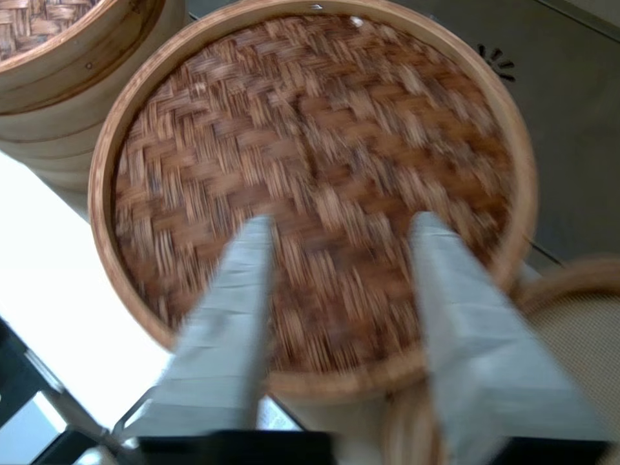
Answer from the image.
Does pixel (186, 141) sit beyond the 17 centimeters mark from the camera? Yes.
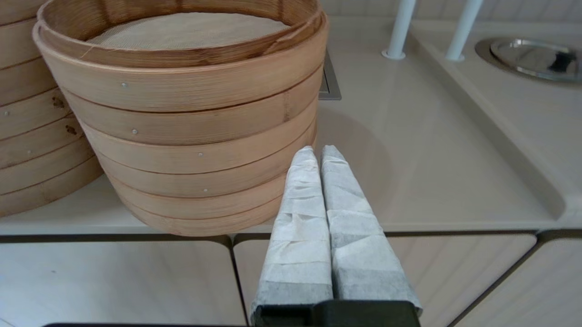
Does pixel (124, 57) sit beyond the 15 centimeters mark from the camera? Yes.
